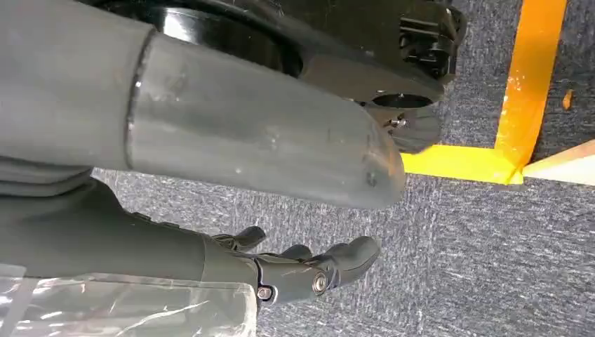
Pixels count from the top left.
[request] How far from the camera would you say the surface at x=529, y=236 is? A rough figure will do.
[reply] 21in.
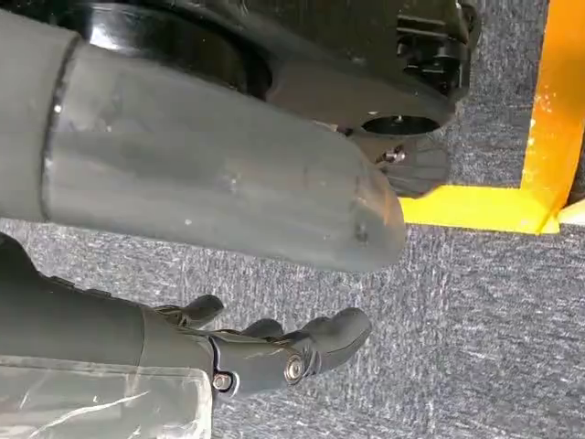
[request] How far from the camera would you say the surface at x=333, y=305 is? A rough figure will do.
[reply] 26in.
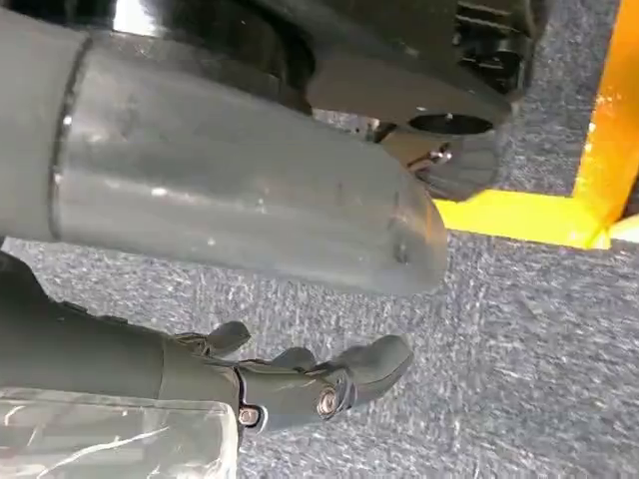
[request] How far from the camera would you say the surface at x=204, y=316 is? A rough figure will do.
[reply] 31in.
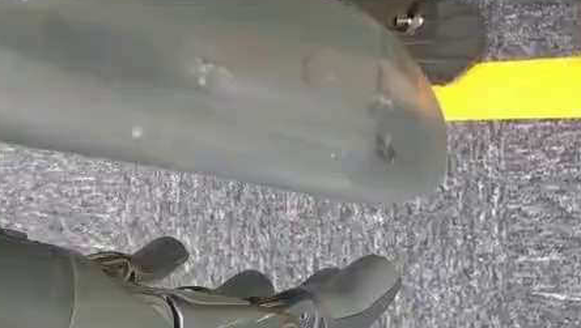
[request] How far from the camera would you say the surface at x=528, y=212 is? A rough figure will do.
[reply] 24in.
